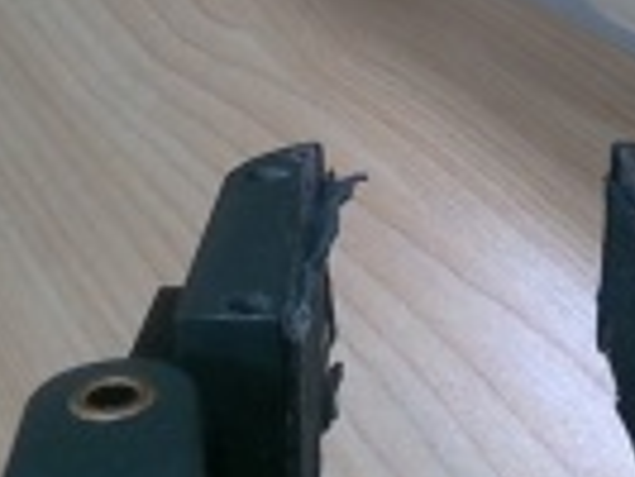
Query: how far away is point (432, 283) from the camera in this shot
(Unit: inches) No need to be exact. Tell me briefly.
Result: Roughly 8 in.
Query: Depth reading at point (384, 307), in inches? No need to be exact. Tell me briefly.
Result: I'd estimate 8 in.
Query: Point (164, 197) vs point (508, 264), which is nearer the lens? Tell me briefly.
Result: Point (508, 264), by the look of it.
Query: What's the depth of point (465, 59) in this frame, in inches? No need to be exact. Tell me briefly.
Result: Roughly 10 in.
